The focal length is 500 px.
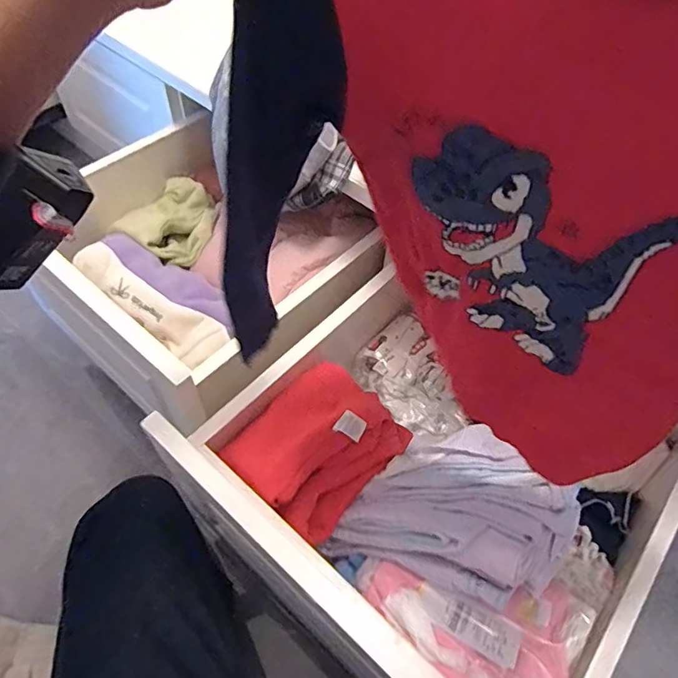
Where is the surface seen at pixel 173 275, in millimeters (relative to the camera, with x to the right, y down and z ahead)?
(-241, -93, 728)

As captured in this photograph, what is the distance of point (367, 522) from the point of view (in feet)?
1.76

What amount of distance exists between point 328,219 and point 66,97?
0.81 m

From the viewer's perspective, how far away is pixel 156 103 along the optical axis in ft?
4.00

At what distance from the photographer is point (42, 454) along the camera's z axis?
2.818ft

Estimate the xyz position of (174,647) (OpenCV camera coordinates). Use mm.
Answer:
(-177, 331, 535)

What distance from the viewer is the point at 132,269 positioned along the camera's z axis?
71.5 centimetres

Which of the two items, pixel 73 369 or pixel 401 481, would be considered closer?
pixel 401 481

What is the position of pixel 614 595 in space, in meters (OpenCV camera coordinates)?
(0.277, 0.258, 0.502)

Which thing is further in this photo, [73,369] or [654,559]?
[73,369]

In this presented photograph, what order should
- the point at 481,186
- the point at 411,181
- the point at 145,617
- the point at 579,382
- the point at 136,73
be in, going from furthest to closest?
the point at 136,73 → the point at 145,617 → the point at 579,382 → the point at 411,181 → the point at 481,186

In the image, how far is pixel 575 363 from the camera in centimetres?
38.0

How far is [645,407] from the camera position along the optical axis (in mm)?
364

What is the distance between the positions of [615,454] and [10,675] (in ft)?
2.57

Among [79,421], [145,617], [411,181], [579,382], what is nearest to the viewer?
[411,181]

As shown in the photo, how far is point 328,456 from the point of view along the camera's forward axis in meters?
0.58

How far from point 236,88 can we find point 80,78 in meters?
1.10

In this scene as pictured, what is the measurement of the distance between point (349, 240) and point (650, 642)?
772mm

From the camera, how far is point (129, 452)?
862 mm

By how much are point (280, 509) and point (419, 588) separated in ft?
0.55

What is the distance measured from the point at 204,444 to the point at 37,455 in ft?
1.57

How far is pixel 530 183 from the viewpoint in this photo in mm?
291

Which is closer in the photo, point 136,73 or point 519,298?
point 519,298
